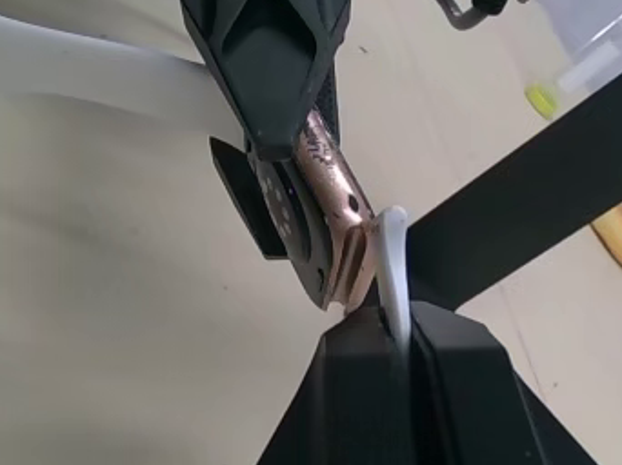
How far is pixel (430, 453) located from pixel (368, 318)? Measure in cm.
Looks like 2.2cm.
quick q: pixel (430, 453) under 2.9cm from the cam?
no
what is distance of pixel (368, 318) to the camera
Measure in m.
Around 0.087m.
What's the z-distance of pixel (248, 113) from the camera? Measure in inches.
4.3in from the camera.
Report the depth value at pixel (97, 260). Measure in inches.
The camera is 8.5in from pixel (97, 260).
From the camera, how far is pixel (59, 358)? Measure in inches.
I'd say 7.4in.
